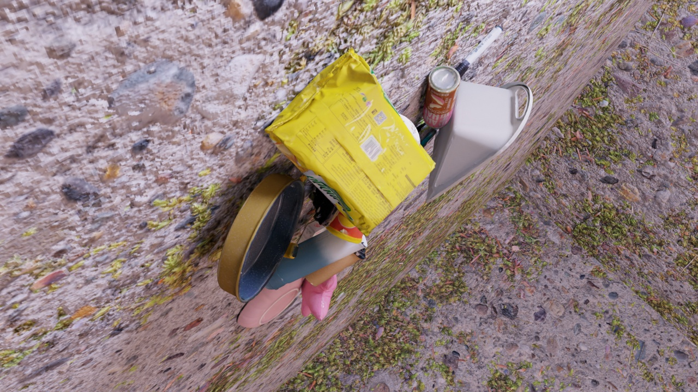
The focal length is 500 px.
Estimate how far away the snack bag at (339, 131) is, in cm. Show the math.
Opposite edges: (303, 89), (407, 196)
Real span parallel to the image plane ≈ 20.3 cm
Span in pixels = √((407 − 303)² + (196 − 89)²) = 149 px
Distance = focal length × real span ÷ span in pixels = 500 × 20.3 ÷ 149 = 68.1 cm
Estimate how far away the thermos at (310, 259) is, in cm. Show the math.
Opposite edges: (265, 287), (366, 238)
Real span parallel to the image plane ≈ 21.8 cm
Span in pixels = √((366 − 265)² + (287 − 238)²) = 112 px
Distance = focal length × real span ÷ span in pixels = 500 × 21.8 ÷ 112 = 97.3 cm
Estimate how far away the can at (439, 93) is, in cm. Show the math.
Opposite edges: (447, 66), (432, 128)
Real span parallel to the image plane ≈ 12.3 cm
Span in pixels = √((447 − 432)² + (128 − 66)²) = 64 px
Distance = focal length × real span ÷ span in pixels = 500 × 12.3 ÷ 64 = 96.1 cm
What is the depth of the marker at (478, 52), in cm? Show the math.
Opposite edges: (500, 26), (458, 72)
Real span parallel to the image plane ≈ 12.2 cm
Span in pixels = √((500 − 458)² + (72 − 26)²) = 62 px
Distance = focal length × real span ÷ span in pixels = 500 × 12.2 ÷ 62 = 98.4 cm
